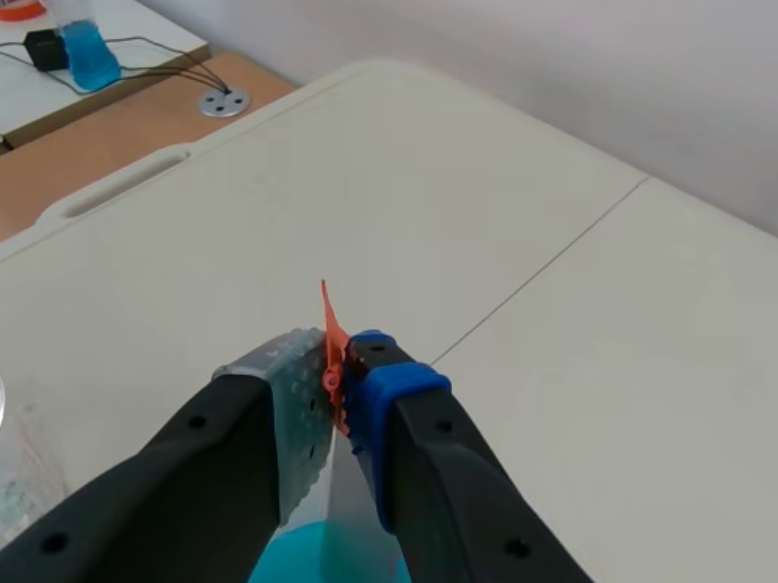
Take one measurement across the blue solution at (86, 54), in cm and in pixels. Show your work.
Physical size ≈ 5.7 cm
Endpoints: (69, 63), (106, 45)
Size in the image = √((106 − 69)² + (63 − 45)²) = 41 px
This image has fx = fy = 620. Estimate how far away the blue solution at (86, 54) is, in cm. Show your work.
Depth = focal length × physical size / size in the image = 620 × 5.7 / 41 = 86.2 cm
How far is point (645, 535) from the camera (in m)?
0.29
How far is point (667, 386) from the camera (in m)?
0.34
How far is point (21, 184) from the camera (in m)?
0.78
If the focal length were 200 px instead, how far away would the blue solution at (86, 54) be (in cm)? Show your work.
Depth = focal length × physical size / size in the image = 200 × 5.7 / 41 = 27.8 cm
